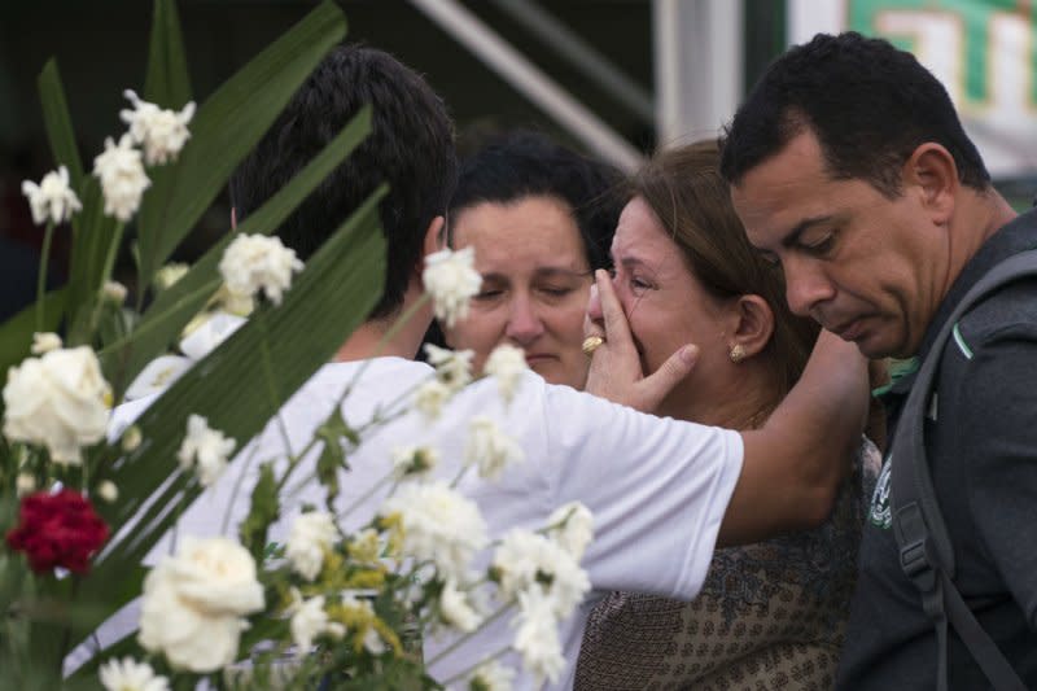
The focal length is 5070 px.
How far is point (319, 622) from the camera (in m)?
2.488
